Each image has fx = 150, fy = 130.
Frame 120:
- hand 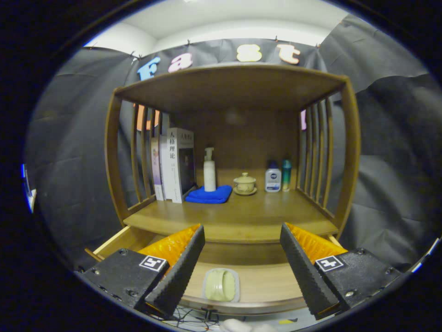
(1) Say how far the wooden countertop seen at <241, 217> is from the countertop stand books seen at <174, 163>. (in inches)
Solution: 10.6
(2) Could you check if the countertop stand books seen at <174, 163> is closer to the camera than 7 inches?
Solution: nope
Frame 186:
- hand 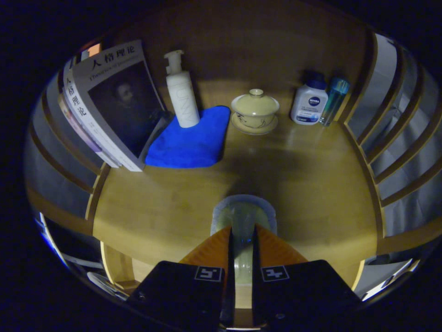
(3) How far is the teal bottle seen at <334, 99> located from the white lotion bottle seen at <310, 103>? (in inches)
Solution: 2.5
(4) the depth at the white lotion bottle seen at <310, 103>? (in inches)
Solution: 8.4
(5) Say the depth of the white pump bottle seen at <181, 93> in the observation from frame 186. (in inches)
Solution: 8.7
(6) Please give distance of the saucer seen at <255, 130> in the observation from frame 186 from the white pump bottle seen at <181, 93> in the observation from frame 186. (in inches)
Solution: 6.1
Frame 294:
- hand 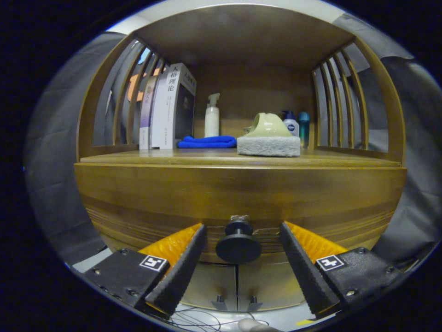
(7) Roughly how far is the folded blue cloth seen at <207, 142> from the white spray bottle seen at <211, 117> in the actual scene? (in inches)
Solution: 5.1
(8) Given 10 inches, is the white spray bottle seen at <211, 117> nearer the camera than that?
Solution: nope
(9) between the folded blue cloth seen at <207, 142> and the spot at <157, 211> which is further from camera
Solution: folded blue cloth seen at <207, 142>
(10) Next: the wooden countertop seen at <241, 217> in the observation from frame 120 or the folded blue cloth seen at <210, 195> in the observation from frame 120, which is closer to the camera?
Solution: wooden countertop
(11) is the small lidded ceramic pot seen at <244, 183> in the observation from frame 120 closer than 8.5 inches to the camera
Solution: nope
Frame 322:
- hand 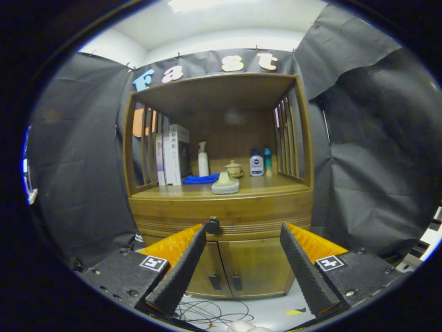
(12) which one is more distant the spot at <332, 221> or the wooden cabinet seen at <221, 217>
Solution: spot at <332, 221>
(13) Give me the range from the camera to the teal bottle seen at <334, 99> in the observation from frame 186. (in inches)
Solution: 7.8
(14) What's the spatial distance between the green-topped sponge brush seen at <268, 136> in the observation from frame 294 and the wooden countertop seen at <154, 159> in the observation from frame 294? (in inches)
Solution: 4.9
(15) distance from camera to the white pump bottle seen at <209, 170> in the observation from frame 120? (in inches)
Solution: 22.0
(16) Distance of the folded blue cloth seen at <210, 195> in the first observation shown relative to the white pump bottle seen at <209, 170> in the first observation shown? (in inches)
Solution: 4.7
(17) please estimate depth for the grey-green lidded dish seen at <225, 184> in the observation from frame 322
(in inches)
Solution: 15.2
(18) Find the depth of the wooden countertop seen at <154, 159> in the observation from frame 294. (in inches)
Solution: 5.9
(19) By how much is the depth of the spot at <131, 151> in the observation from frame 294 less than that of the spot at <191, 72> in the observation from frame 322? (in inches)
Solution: 29.9
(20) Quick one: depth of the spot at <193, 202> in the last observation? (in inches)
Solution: 14.8
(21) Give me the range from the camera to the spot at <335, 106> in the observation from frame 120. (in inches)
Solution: 24.9
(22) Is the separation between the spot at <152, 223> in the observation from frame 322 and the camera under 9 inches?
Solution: nope
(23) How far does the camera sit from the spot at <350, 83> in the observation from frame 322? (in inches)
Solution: 18.1
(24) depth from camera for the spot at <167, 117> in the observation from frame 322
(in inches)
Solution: 27.4
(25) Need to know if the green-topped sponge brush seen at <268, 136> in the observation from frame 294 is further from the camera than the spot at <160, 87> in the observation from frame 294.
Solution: nope
